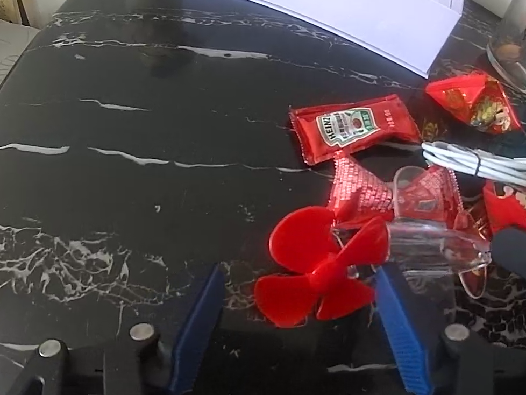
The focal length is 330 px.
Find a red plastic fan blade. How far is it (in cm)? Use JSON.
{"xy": [300, 240], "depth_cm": 11.1}
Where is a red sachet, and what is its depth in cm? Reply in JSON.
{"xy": [331, 128], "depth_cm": 17.0}
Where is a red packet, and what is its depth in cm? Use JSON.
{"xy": [510, 204], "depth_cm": 13.3}
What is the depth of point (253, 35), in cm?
21.0
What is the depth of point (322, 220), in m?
0.11
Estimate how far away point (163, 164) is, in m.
0.15
